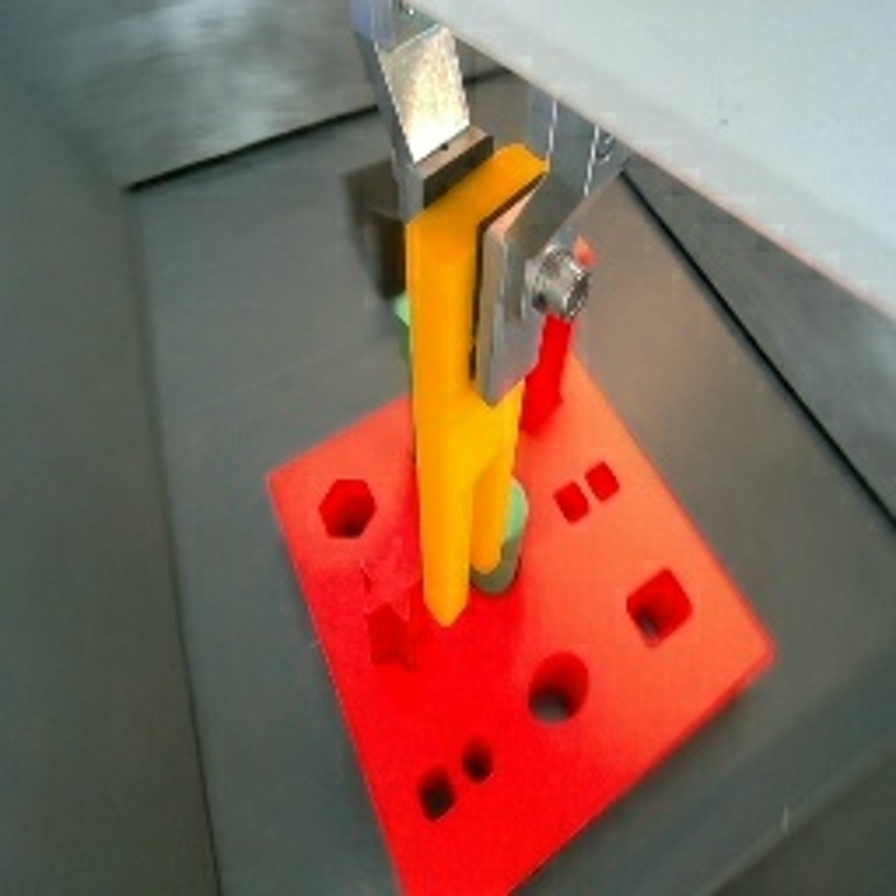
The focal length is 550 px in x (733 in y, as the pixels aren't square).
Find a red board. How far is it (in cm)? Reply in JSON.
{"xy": [512, 726], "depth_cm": 29.7}
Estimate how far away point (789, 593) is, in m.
0.38
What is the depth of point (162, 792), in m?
0.31
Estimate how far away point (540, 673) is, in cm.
32.2
